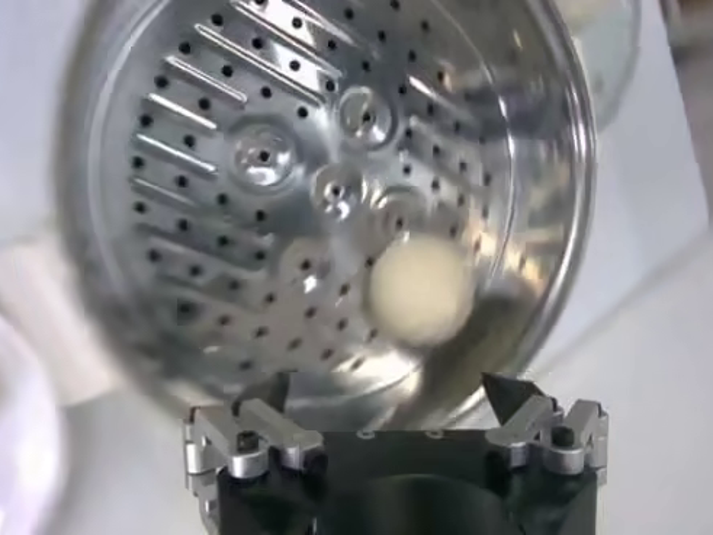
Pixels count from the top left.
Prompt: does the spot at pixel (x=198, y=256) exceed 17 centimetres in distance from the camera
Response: yes

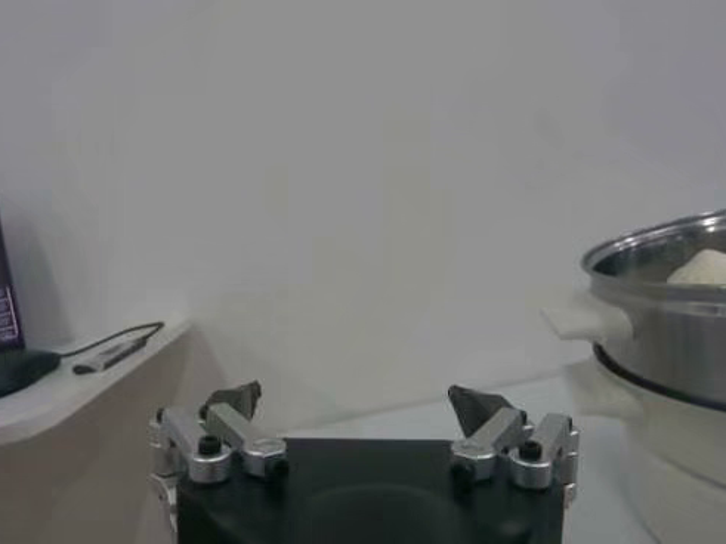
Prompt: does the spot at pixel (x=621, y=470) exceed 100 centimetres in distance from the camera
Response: no

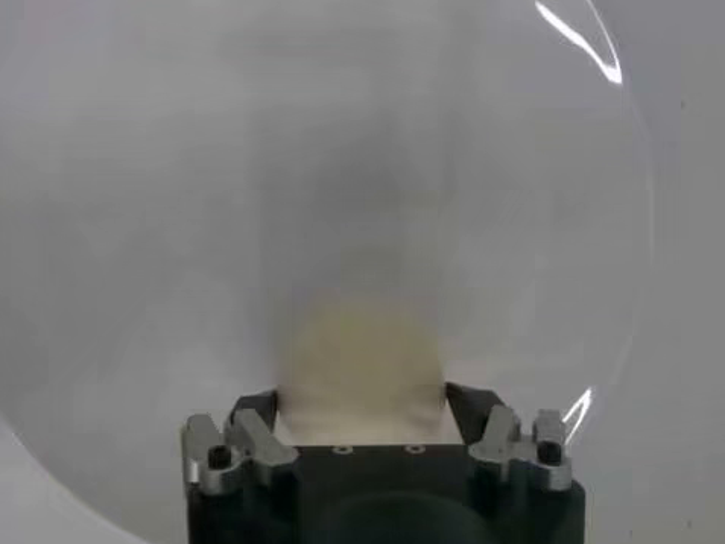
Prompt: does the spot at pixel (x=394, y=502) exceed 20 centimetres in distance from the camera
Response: no

